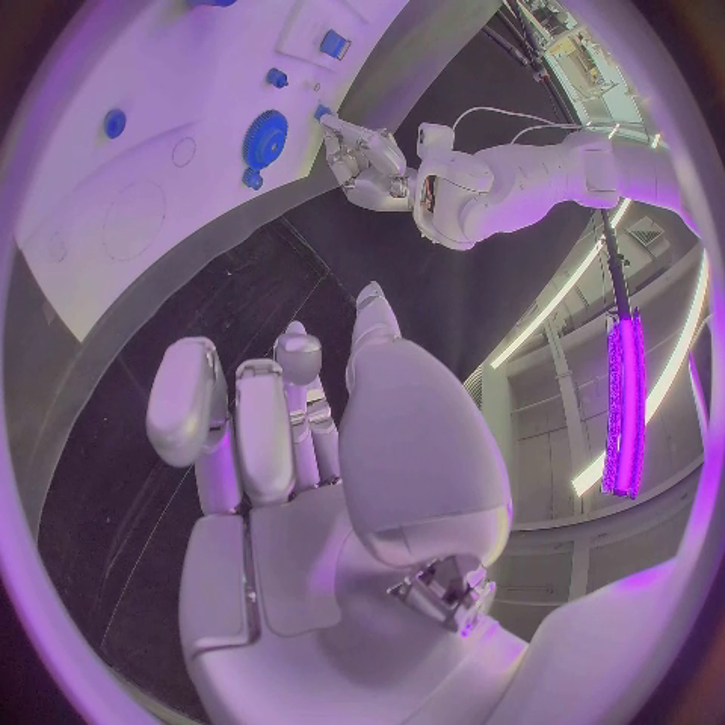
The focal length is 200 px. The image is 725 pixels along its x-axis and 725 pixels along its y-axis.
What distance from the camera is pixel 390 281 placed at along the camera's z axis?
0.961 m

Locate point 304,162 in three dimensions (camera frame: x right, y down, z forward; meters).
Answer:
(-0.088, -0.276, 0.282)

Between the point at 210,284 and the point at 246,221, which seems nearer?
the point at 246,221

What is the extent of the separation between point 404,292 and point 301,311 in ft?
1.664

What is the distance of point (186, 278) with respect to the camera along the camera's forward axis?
22.2 cm

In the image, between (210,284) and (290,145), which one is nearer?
(290,145)

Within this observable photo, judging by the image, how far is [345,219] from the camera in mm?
827

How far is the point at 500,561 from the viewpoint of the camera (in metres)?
1.239

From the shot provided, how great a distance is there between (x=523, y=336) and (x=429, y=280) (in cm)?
170.1

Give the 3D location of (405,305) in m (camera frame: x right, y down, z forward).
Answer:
(0.257, -0.231, 1.016)

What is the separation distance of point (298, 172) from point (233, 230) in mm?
140

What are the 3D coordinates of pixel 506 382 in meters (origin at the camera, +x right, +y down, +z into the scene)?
(1.990, 0.222, 2.250)

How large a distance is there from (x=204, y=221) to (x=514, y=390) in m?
3.269

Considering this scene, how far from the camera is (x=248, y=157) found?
0.165m

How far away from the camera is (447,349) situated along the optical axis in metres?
1.125

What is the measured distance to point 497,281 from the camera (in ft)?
2.971

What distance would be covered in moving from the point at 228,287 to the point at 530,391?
10.673ft

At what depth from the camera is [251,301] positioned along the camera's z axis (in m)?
0.748

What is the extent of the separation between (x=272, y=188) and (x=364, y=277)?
71.7cm

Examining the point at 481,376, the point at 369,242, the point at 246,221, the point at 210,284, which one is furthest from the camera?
the point at 481,376

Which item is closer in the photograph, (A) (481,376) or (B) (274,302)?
(B) (274,302)

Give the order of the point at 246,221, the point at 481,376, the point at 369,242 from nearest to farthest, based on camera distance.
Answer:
1. the point at 246,221
2. the point at 369,242
3. the point at 481,376

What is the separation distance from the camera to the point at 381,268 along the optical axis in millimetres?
930
